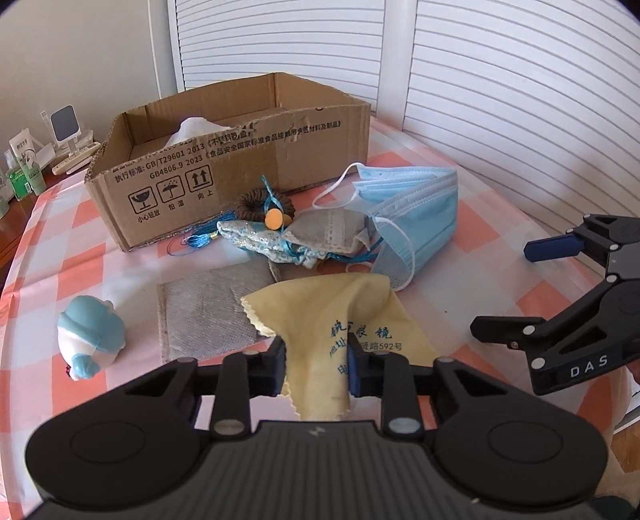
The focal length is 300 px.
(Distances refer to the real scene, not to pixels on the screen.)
Straight-line distance, point (573, 251) to point (266, 111): 0.445m.
Depth comparison of point (416, 105) and point (271, 408): the farther is point (416, 105).
Weighing point (343, 221) against point (204, 256) for camera distance, the nearer is point (343, 221).
